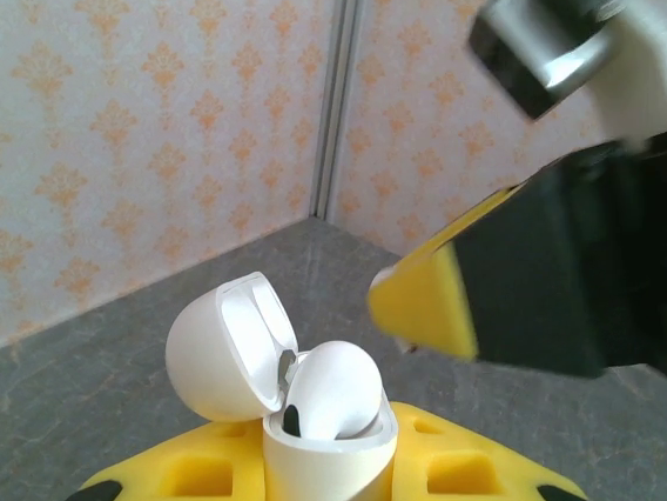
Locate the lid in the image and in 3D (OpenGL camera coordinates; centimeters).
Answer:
(230, 348), at (-1.4, -1.4, -6.3)

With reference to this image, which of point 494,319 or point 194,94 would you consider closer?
point 494,319

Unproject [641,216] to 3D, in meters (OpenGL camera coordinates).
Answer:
(0.084, 0.009, -0.127)

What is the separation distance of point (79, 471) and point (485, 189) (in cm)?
65.8

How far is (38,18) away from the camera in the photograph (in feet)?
1.460

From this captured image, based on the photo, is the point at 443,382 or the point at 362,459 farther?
the point at 443,382

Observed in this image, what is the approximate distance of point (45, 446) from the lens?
1.351ft

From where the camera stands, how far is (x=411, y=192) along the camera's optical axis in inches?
32.76

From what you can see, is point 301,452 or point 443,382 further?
point 443,382

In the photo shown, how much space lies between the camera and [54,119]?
0.491 meters

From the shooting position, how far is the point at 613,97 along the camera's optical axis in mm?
146

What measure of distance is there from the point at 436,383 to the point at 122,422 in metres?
0.352

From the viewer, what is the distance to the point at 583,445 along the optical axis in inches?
19.99

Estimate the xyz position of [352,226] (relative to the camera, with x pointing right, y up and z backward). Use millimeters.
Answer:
(39, 48, -935)

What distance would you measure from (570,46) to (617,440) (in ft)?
1.749

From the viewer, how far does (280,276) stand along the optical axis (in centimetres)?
71.3

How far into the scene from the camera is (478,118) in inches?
28.41

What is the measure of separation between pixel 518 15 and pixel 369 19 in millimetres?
702

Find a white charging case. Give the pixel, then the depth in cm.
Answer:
[327,478], 6.2 cm
